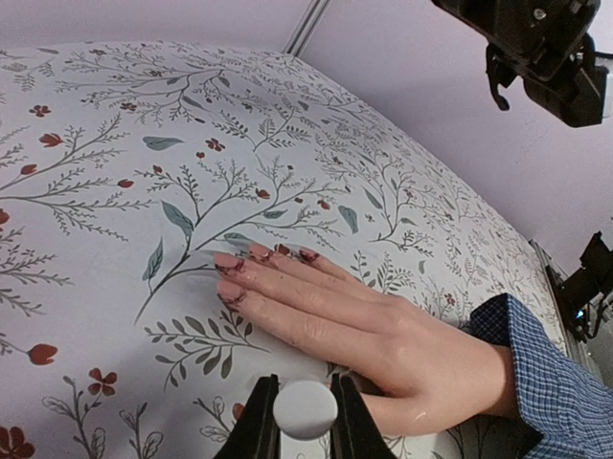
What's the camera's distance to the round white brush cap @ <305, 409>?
71 millimeters

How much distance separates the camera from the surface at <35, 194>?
132 millimeters

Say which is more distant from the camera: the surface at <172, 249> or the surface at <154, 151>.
the surface at <154, 151>

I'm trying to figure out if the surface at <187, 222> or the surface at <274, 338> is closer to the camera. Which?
the surface at <274, 338>

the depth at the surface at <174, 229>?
170 millimeters

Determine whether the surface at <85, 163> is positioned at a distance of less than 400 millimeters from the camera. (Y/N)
Y

